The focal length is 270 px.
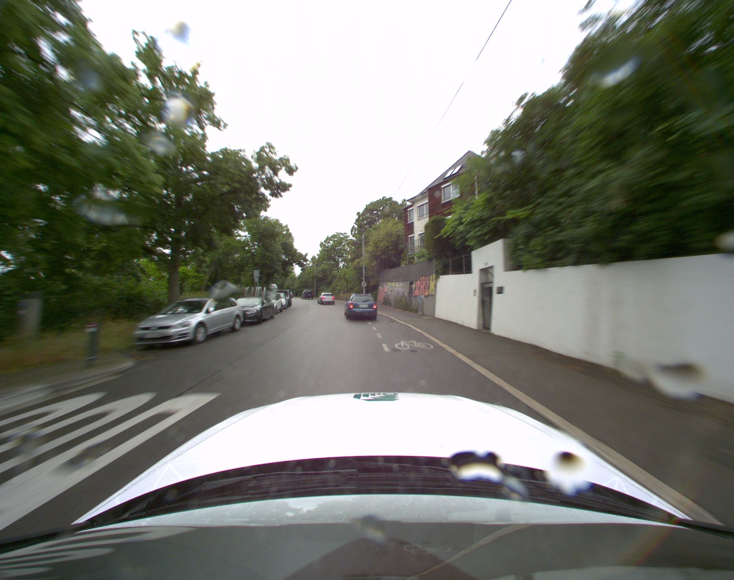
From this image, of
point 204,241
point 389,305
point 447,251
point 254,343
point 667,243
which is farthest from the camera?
point 389,305

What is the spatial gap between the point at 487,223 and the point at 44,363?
1292 centimetres

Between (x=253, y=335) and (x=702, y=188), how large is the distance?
11.1 m

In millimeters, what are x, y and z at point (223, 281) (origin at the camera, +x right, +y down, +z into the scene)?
(-22234, -1010, 40914)

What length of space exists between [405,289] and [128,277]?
1762 cm

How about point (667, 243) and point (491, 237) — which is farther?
point (491, 237)

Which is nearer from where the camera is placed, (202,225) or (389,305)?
(202,225)

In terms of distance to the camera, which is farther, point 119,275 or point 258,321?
point 119,275

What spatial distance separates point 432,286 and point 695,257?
11.9m

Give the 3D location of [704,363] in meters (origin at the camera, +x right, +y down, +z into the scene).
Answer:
(4.42, 0.98, 3.66)

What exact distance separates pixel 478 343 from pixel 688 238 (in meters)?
4.49

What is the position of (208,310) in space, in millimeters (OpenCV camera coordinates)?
(-5631, 767, 9464)

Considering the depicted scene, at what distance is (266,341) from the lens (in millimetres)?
8621

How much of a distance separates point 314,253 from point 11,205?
65.1 metres

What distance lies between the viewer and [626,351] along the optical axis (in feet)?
15.5

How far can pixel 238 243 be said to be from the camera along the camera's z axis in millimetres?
27400

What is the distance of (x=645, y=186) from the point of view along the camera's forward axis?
4.28 meters

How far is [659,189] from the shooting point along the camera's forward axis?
13.9 feet

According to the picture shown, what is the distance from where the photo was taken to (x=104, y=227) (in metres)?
11.0

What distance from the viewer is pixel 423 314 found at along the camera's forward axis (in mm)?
16761

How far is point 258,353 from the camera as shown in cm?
678

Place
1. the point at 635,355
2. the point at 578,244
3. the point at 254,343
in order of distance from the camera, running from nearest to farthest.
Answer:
1. the point at 635,355
2. the point at 578,244
3. the point at 254,343

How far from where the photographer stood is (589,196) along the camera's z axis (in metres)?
5.03
